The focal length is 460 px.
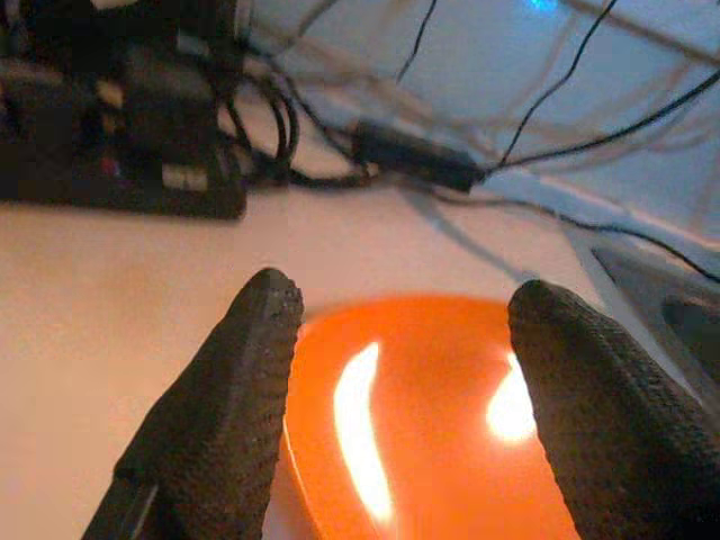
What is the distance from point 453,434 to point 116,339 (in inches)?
5.88

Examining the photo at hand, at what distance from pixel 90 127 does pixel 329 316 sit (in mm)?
161

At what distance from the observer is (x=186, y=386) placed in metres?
0.066

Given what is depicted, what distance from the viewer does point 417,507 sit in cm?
16.7

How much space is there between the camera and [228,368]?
0.222 ft

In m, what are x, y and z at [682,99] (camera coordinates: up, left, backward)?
(0.163, -0.303, -0.422)

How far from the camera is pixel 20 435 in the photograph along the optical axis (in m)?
0.144

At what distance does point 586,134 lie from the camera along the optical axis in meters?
0.482

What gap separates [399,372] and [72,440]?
0.133 m

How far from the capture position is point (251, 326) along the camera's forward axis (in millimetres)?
76

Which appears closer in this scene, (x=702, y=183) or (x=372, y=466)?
(x=372, y=466)

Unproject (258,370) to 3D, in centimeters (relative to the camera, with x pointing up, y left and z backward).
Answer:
(-1.5, 1.6, -7.1)

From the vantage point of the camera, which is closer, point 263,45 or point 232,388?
point 232,388

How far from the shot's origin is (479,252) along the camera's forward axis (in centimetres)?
38.6

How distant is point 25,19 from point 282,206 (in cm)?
25.8

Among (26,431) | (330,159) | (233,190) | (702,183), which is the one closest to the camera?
(26,431)

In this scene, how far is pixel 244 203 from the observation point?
283mm
